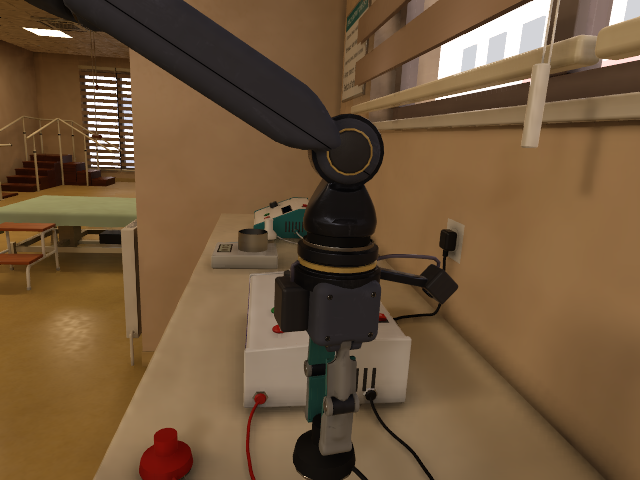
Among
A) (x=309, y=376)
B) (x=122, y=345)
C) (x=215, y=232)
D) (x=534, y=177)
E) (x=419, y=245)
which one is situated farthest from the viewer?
(x=122, y=345)

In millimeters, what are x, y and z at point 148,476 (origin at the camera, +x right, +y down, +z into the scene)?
(-176, 243, 451)

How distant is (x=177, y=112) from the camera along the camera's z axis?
208.3 cm

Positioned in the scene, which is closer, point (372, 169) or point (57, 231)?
point (372, 169)

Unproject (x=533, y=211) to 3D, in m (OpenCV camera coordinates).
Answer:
(0.311, -0.042, 0.639)

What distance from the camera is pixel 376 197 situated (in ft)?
4.881

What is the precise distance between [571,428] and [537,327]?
13.4 centimetres

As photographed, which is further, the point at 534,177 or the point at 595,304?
the point at 534,177

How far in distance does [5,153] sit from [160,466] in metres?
10.297

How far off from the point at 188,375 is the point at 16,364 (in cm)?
220.8

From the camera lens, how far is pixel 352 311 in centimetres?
32.1

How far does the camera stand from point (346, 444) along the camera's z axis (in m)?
0.356

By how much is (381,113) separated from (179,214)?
1145mm

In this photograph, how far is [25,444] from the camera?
1.737 metres

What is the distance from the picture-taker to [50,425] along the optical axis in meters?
1.855

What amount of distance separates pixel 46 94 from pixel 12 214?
758.5 centimetres

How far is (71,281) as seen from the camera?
3582mm

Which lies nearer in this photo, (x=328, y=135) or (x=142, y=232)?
(x=328, y=135)

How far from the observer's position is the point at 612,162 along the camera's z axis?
498mm

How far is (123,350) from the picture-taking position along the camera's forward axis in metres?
2.512

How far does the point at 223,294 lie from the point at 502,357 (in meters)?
0.598

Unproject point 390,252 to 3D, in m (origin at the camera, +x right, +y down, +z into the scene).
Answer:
(0.212, 0.038, 1.320)

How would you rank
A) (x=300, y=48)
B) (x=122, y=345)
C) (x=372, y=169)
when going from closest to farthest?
(x=372, y=169), (x=300, y=48), (x=122, y=345)
